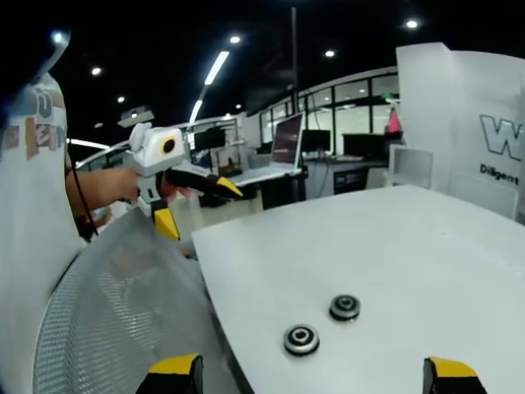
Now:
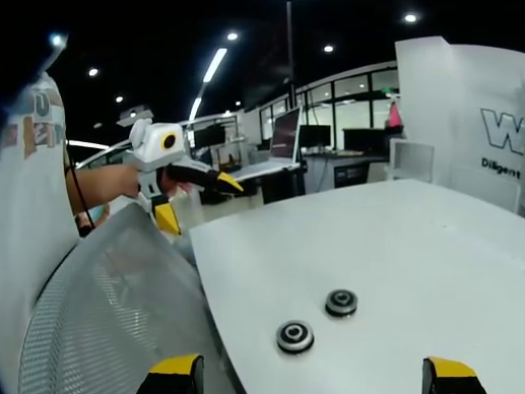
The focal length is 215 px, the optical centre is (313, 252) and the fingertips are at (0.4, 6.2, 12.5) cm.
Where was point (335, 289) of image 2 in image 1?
[339, 295]
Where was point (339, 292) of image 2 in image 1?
[343, 297]
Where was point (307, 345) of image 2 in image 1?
[313, 347]
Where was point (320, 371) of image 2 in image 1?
[325, 374]
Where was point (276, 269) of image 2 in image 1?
[279, 274]
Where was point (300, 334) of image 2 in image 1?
[306, 337]
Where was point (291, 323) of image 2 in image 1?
[298, 326]
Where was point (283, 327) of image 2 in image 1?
[290, 330]
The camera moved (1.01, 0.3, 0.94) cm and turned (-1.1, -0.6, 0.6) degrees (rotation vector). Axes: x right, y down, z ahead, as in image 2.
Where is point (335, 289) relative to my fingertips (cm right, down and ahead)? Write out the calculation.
Match in image 1: (339, 295)
Lens distortion: small
With the camera's turn undone = (339, 295) rotated by (1.1, 0.6, -0.6) degrees = (342, 290)
Shift in x = 342 - 335 = 7 px, too small to triangulate
Depth by eye ≈ 32.3 cm
Right of the camera ≈ 3.4 cm
Down from the camera ≈ 5.7 cm
From the fingertips = (right, down, depth) - fingertips = (3.4, 5.7, 32.3) - (0.4, 6.2, 12.5) = (3.0, -0.5, 19.8) cm
Would the fingertips close on that exact spot? no
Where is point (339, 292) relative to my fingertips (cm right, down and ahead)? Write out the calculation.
Match in image 1: (343, 297)
Lens distortion: small
With the camera's turn undone = (343, 297) rotated by (1.1, 0.6, -0.6) degrees = (346, 292)
Shift in x = 346 - 339 = 7 px, too small to triangulate
Depth by eye ≈ 28.6 cm
Right of the camera ≈ 3.6 cm
Down from the camera ≈ 5.5 cm
From the fingertips = (right, down, depth) - fingertips = (3.6, 5.5, 28.6) - (0.4, 6.2, 12.5) = (3.2, -0.7, 16.1) cm
Would the fingertips close on that exact spot? no
